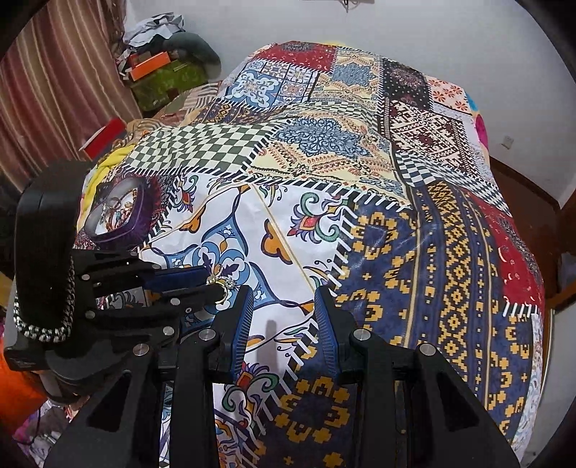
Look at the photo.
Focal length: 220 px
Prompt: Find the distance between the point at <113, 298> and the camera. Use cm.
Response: 17.7 cm

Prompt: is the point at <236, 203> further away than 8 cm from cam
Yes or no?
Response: Yes

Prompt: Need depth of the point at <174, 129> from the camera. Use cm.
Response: 31.8 cm

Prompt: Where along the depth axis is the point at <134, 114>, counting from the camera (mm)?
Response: 1283 mm

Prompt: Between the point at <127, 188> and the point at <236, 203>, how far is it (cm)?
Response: 16.8 cm

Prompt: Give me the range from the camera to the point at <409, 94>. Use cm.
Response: 40.8 cm

